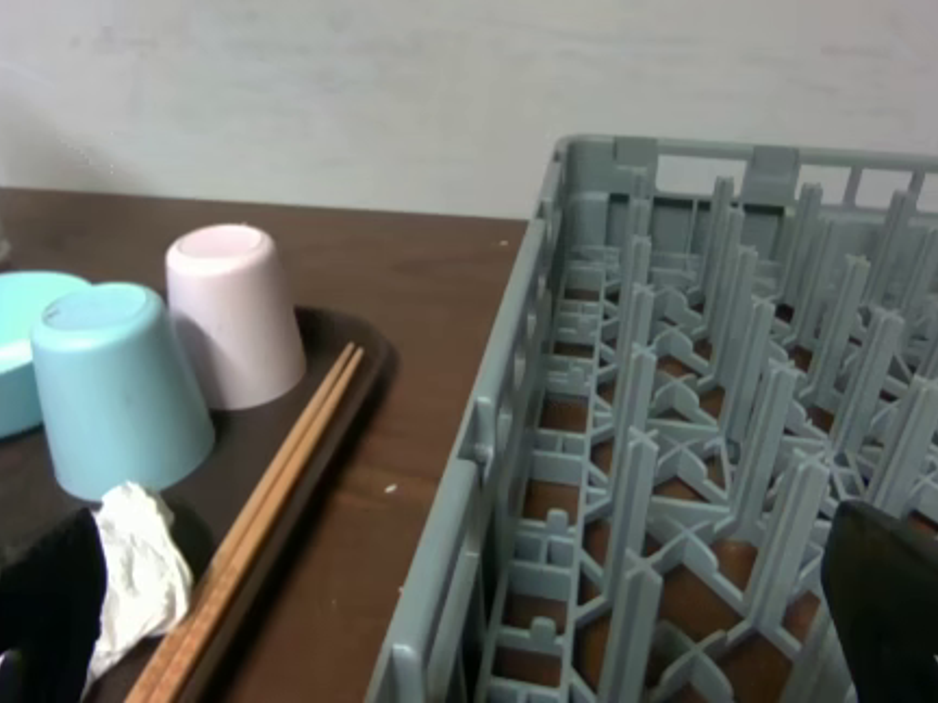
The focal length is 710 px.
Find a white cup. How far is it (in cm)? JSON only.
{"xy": [229, 289], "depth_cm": 35.6}
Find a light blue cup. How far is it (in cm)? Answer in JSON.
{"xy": [129, 428], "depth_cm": 31.3}
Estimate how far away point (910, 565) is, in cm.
7.9
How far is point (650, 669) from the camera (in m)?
0.245
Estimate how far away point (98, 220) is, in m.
0.624
